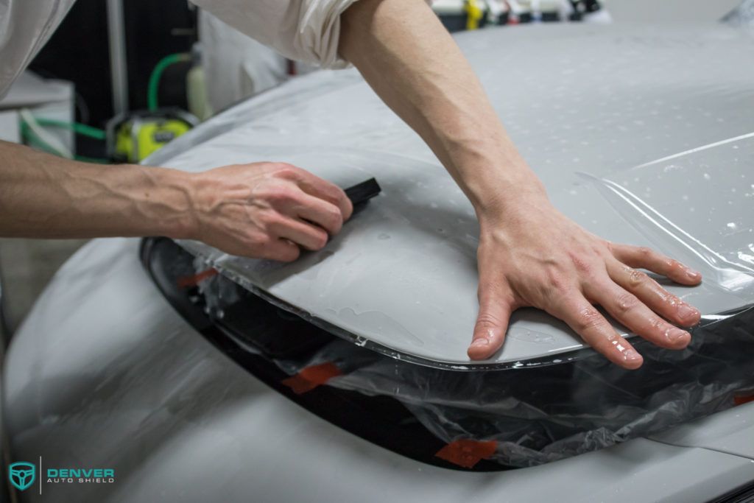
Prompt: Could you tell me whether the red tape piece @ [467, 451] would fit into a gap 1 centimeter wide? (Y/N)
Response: N

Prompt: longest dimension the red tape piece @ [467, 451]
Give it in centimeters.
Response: 5.1 centimeters end to end.

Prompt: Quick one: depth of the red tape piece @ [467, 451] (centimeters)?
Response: Roughly 86.3 centimeters from the viewpoint.

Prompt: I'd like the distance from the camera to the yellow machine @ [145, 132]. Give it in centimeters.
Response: About 257.0 centimeters from the camera.

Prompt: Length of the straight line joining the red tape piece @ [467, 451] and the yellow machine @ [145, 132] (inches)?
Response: My estimate is 74.0 inches.

